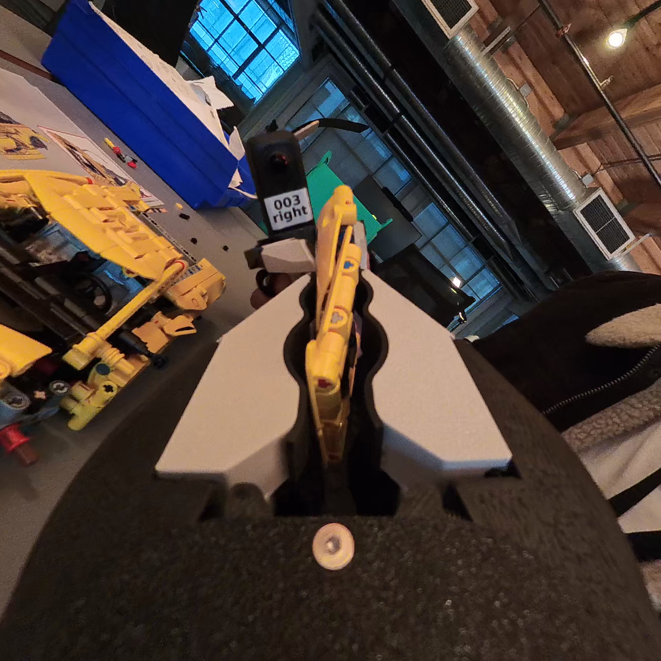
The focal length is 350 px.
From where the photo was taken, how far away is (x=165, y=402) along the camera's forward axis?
0.261ft

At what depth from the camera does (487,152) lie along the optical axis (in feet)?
14.348

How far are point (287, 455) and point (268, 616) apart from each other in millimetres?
28

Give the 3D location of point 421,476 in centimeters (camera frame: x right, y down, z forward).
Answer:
(1.8, 2.7, 6.8)

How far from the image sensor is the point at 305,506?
0.192 m

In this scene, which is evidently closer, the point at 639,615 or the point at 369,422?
the point at 639,615

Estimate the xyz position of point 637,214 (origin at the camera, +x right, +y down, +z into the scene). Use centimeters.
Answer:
(327.6, -125.2, 349.8)

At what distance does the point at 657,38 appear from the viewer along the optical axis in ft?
7.422

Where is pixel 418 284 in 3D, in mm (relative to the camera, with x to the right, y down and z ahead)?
(380, -205, 1463)

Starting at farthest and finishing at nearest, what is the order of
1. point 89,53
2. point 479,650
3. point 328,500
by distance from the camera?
point 89,53, point 328,500, point 479,650

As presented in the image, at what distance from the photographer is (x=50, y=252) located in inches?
7.47

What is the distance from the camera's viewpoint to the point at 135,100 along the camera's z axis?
18.31 inches

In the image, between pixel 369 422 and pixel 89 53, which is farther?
pixel 89 53

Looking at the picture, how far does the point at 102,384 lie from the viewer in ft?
0.524

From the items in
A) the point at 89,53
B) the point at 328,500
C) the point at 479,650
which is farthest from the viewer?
the point at 89,53

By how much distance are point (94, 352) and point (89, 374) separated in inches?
0.92

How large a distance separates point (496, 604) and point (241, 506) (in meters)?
0.039

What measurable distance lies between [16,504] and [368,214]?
4.715 feet

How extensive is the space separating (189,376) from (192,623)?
0.050m

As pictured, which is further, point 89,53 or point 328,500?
point 89,53

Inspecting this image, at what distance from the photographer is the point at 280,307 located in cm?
10.9

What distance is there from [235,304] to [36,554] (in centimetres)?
35.3

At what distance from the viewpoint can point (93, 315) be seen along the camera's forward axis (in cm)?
16.2
